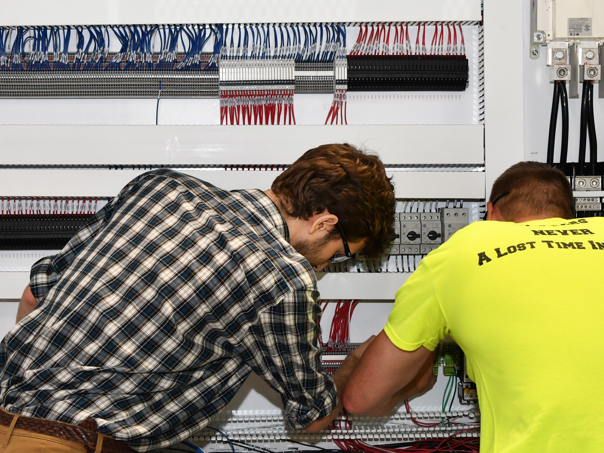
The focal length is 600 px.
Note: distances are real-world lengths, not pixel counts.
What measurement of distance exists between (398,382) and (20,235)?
4.72 feet

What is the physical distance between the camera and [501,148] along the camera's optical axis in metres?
2.10

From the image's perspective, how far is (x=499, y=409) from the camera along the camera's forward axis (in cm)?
124

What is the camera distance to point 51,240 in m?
2.14

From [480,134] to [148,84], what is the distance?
1188 millimetres

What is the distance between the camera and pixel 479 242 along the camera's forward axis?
1275mm

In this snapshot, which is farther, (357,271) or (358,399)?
(357,271)

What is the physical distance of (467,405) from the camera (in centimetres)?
223

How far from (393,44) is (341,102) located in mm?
289

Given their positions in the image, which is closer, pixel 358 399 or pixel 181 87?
pixel 358 399

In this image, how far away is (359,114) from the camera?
7.36 feet

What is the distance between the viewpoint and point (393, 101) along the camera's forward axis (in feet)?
7.37

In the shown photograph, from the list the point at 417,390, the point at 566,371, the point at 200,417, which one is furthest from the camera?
the point at 417,390

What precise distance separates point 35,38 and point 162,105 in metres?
0.51

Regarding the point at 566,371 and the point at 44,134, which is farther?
the point at 44,134

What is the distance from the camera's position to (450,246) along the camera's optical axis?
1314mm

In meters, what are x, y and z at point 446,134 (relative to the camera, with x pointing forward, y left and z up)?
(2.10, -0.51, 0.32)

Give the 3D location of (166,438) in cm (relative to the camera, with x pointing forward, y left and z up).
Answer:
(137, 31, -49)

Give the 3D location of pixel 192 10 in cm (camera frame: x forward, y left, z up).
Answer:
(209, 38, 74)

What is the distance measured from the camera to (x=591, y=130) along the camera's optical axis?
2.15 metres

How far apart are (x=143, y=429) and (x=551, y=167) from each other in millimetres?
1322

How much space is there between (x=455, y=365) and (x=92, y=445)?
1.37 m

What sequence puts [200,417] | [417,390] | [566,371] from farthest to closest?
1. [417,390]
2. [200,417]
3. [566,371]
